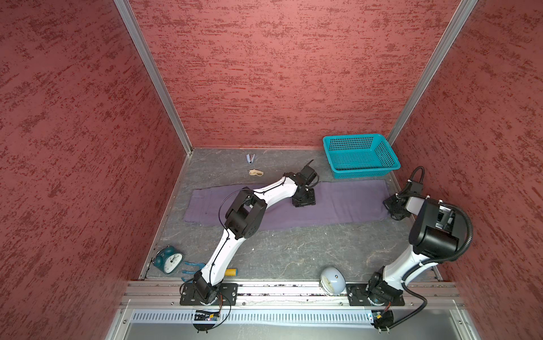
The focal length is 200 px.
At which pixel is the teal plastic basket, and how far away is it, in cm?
(360, 154), 121.4 cm
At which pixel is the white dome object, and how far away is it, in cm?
(331, 278), 71.6 cm
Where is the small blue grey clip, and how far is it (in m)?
(249, 157), 1.171 m
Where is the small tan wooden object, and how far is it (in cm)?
(253, 172), 110.4 cm
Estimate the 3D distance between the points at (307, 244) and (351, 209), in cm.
28.2
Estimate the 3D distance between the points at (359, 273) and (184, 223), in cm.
77.1
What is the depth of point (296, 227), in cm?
92.6
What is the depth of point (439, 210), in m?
0.52
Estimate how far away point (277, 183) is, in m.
0.69
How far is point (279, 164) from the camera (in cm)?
117.0
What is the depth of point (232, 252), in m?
0.62
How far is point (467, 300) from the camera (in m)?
0.73
